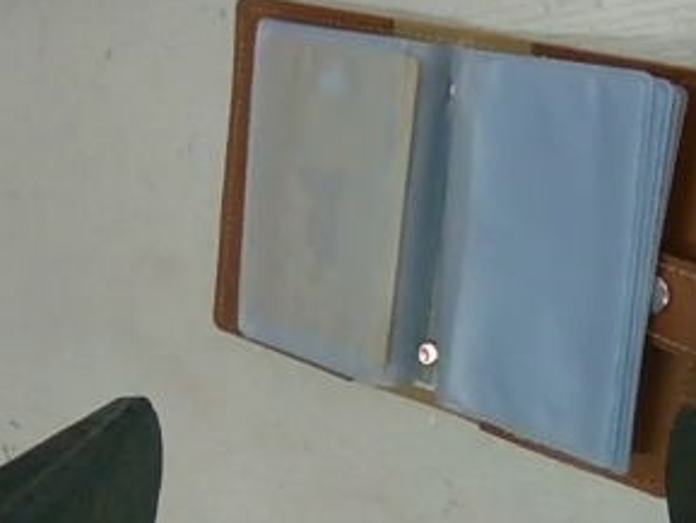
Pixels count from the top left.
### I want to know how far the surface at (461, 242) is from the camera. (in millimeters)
That's 273 millimetres.

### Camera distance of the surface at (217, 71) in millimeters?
Around 332 millimetres.

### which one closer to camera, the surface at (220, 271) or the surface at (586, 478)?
The surface at (586, 478).

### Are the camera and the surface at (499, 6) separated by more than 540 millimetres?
No

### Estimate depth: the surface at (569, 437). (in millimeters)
It's roughly 257 millimetres from the lens.

